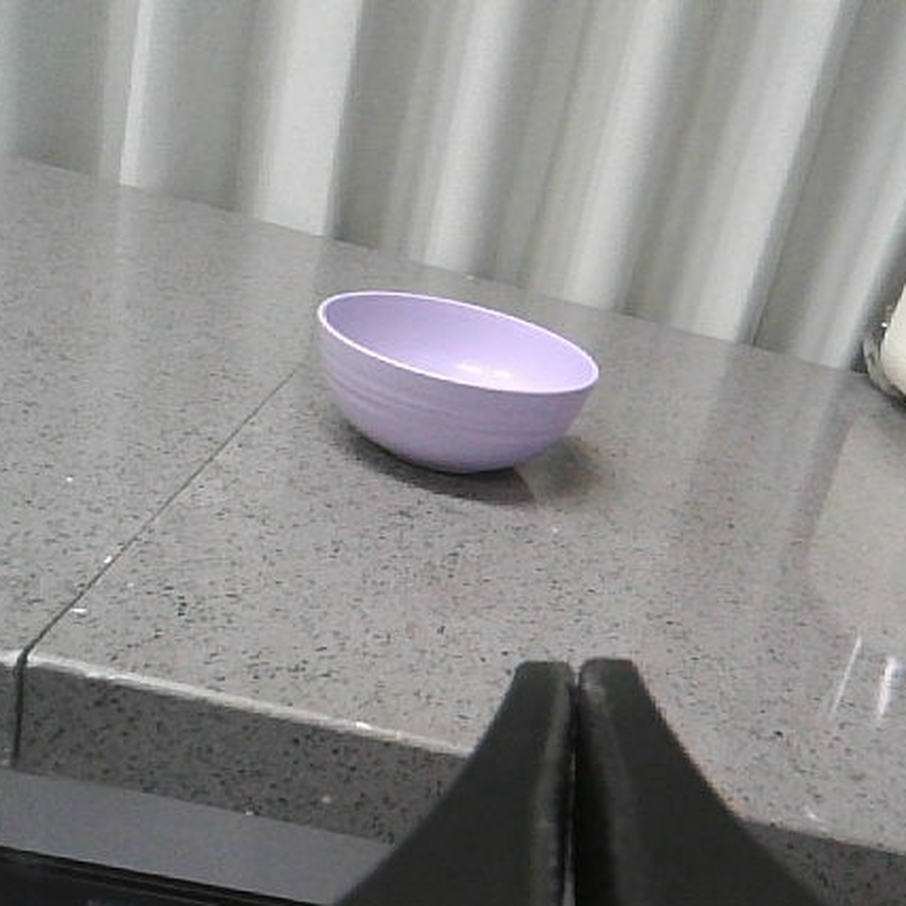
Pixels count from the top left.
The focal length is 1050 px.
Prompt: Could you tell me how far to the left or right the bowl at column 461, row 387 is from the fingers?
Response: 4.7 cm left

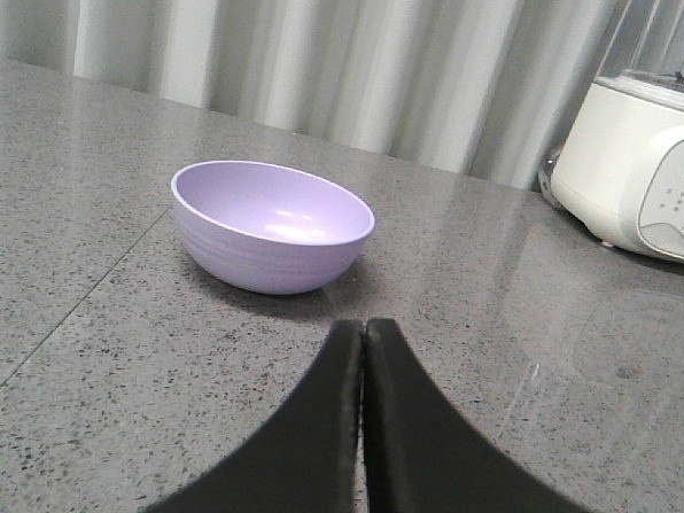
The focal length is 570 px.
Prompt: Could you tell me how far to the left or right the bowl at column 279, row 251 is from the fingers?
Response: 4.9 cm left

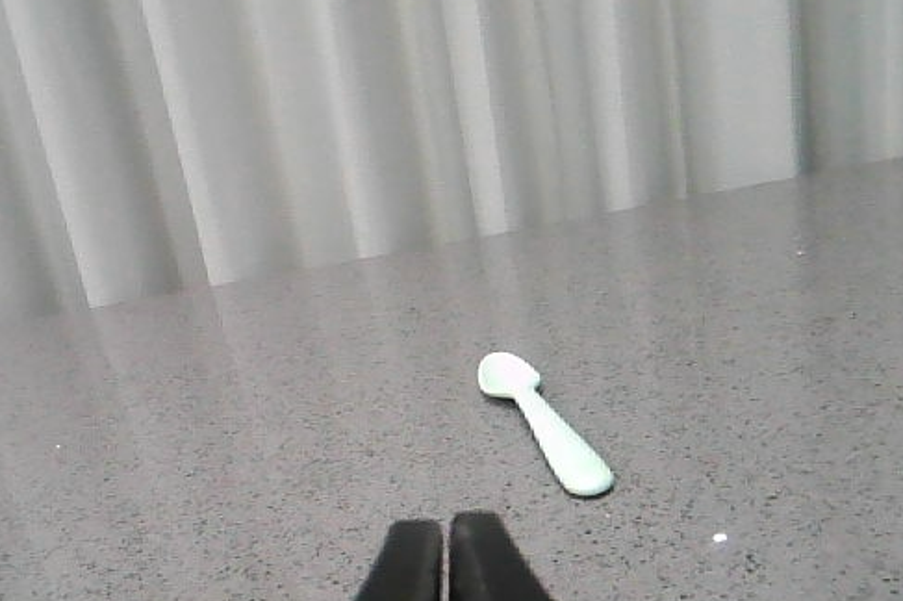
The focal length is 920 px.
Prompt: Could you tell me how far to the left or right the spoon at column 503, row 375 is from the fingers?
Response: 4.3 cm right

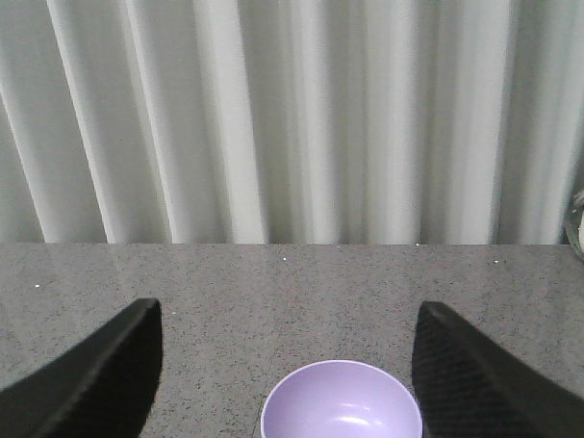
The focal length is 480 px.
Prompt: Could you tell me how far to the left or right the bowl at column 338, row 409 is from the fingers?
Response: 4.6 cm right

